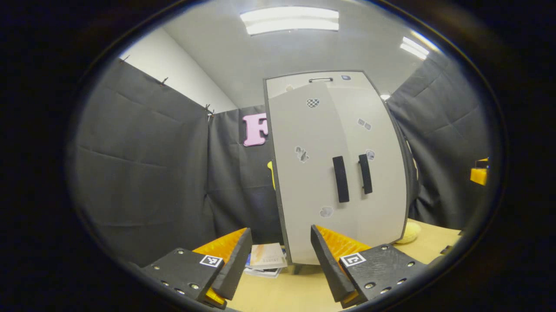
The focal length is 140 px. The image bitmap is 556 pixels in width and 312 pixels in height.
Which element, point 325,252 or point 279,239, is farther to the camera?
point 279,239

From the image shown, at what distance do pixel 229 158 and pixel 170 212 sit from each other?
2.287ft

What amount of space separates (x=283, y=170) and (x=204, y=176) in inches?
33.58

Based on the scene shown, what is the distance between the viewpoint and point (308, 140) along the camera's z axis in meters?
0.495

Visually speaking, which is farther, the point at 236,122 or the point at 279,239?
the point at 236,122

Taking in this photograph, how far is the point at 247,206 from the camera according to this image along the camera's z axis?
1.003 m

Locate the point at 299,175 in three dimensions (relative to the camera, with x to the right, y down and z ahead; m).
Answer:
(0.076, 0.068, 0.485)

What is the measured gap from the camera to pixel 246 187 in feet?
3.454

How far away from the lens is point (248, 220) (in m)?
0.968

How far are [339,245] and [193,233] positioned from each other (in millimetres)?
1033

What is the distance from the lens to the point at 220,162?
43.73 inches

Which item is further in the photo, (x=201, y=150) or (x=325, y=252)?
(x=201, y=150)

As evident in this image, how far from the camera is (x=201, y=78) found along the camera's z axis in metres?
2.000

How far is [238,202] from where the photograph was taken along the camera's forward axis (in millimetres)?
1011

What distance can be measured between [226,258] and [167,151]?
0.999m

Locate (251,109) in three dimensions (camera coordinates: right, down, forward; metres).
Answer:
(-0.271, -0.560, 1.308)

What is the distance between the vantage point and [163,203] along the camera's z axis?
1.934 ft
